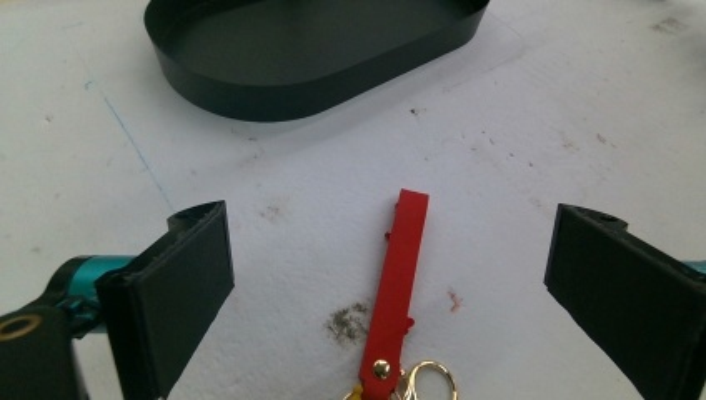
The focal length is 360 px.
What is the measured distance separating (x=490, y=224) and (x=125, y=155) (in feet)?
0.722

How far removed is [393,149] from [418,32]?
142 millimetres

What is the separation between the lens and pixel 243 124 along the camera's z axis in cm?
23.6

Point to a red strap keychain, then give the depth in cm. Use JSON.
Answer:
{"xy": [397, 292], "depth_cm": 17.8}

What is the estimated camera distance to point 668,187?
25.6 centimetres

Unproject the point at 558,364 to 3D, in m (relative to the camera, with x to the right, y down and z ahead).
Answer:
(0.102, 0.081, 0.177)

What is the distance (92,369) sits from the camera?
14.9cm

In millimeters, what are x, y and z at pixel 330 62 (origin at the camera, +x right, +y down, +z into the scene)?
(-18, -107, 280)

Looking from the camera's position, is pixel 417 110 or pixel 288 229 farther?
pixel 417 110

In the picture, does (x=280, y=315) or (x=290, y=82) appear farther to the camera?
(x=290, y=82)

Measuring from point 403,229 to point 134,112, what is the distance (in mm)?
185

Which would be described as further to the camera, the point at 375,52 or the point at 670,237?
the point at 375,52

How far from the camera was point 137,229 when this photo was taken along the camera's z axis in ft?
0.613

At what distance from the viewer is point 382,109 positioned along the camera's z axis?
0.854 feet

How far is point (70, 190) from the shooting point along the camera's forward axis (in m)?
0.193

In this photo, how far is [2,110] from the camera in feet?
0.709

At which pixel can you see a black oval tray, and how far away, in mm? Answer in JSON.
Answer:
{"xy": [307, 50], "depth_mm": 285}

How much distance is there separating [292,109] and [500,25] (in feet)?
0.790

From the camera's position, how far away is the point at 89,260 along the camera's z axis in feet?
0.245
